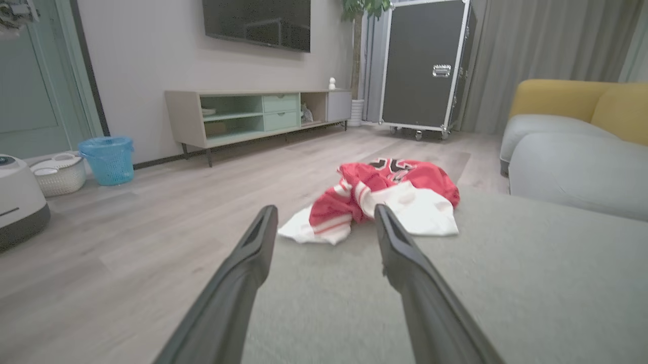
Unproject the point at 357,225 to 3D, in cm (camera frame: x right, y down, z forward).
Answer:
(4.8, 4.6, 35.6)

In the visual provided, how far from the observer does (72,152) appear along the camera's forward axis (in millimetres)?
1454

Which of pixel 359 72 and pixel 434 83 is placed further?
pixel 359 72

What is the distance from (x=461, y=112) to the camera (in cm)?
332.3

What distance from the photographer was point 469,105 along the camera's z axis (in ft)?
10.703

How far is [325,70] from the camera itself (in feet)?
10.005

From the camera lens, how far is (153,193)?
1.376 m

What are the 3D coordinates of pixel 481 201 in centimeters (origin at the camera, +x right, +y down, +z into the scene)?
(26.9, 1.5, 41.8)

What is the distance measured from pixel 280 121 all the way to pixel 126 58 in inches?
44.04

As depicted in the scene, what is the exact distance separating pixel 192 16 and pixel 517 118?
8.653 ft

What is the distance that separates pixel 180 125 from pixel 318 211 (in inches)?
71.10

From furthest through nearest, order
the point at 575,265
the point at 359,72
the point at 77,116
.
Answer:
the point at 359,72 → the point at 77,116 → the point at 575,265

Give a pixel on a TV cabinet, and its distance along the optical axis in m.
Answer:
[253,113], 1.983 m

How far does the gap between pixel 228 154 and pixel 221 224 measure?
112.7cm

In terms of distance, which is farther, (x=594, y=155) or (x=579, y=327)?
(x=594, y=155)

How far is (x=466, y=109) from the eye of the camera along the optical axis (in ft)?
10.804

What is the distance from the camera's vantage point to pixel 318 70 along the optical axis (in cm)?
293.9

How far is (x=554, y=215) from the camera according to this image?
37.1cm
